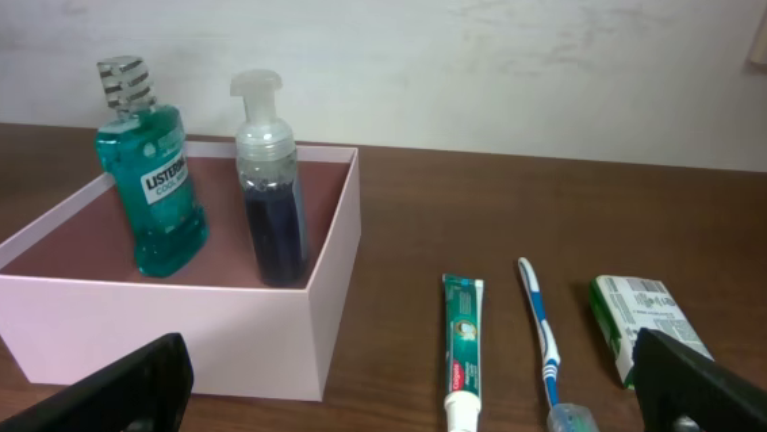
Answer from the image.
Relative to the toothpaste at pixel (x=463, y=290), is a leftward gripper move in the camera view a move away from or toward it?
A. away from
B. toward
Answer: A. away from
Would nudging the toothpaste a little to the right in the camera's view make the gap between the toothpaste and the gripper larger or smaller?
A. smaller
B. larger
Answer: B. larger
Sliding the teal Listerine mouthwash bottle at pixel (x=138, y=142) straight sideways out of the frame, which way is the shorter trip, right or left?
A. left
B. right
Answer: A. left
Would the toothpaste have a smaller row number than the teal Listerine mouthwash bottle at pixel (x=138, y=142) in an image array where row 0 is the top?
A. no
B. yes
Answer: A. no
